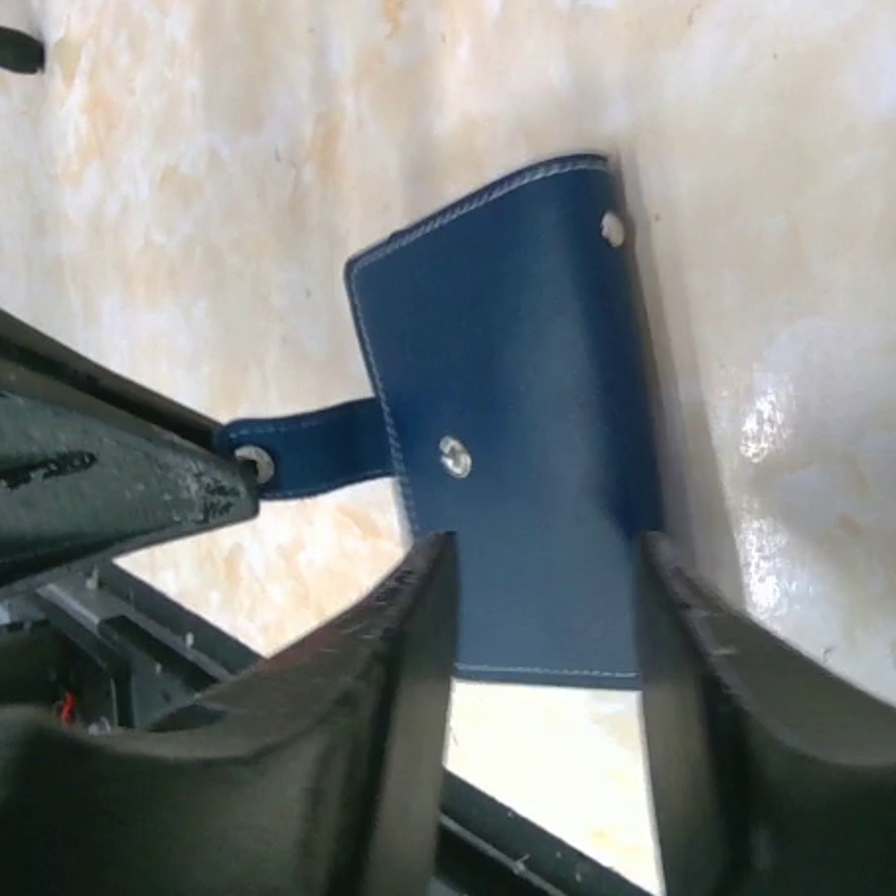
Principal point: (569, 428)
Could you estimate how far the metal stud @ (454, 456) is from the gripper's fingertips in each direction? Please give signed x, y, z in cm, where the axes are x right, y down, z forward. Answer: (-2.2, -1.4, 4.5)
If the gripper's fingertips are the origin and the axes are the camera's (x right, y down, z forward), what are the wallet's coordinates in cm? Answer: (-1.0, -2.1, 3.4)
